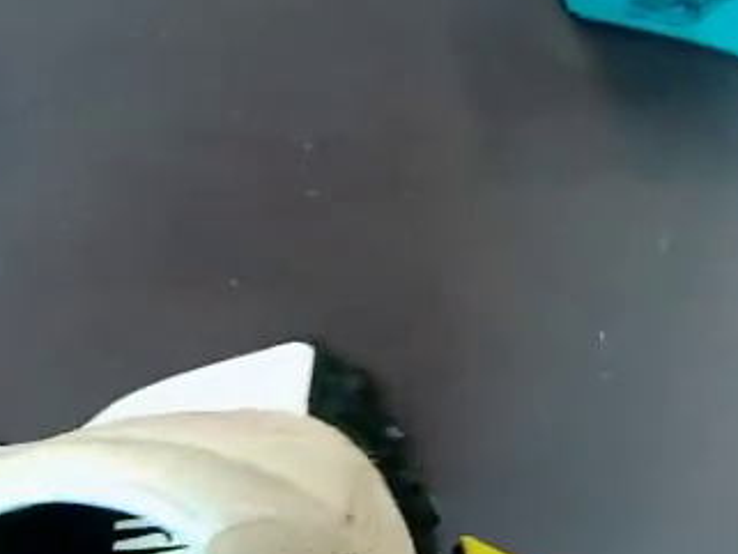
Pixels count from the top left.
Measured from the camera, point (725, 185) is 181 mm away.
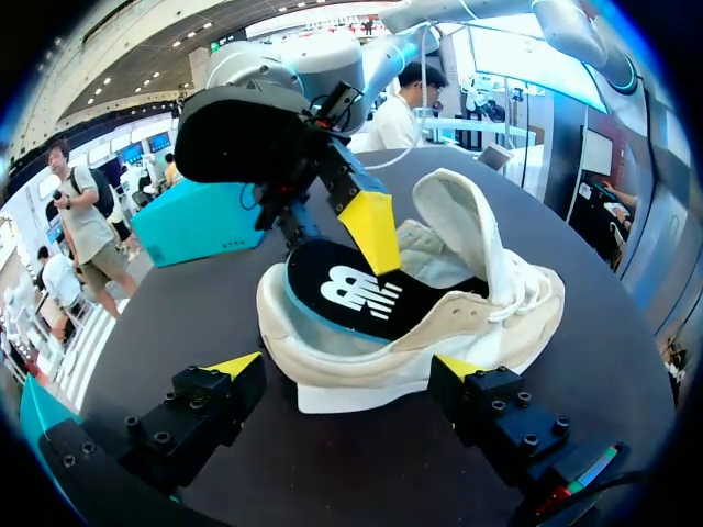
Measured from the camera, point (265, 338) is 134 mm away.
